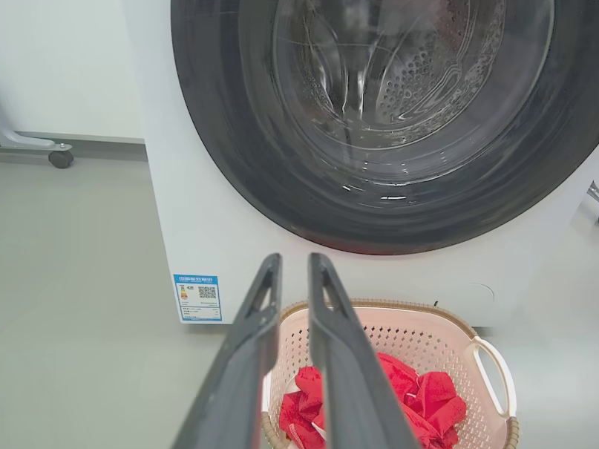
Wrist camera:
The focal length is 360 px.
1. What is the depth value of the surface at 527,200? Round it. Spell it out.
forty-nine centimetres
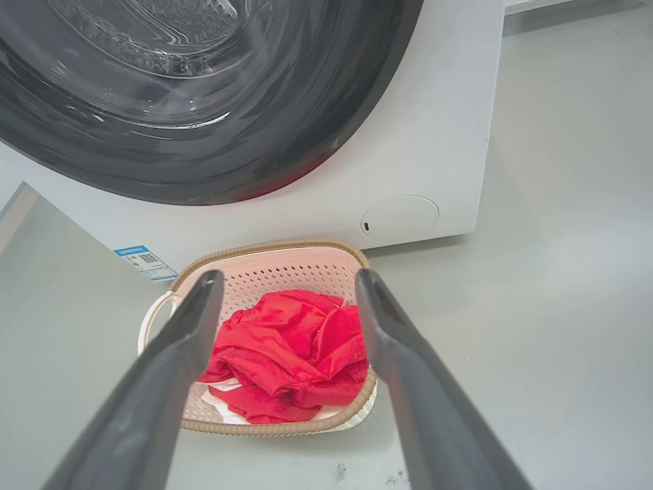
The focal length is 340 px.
2. What is the depth value of the surface at 530,398? Round it. Spell it out.
forty-one centimetres
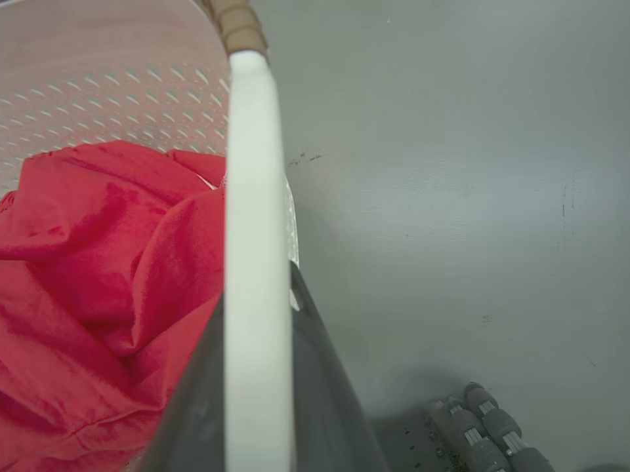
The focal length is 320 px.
3. What is the depth value of the surface at 29,226? Round it. Spell it out.
fifteen centimetres
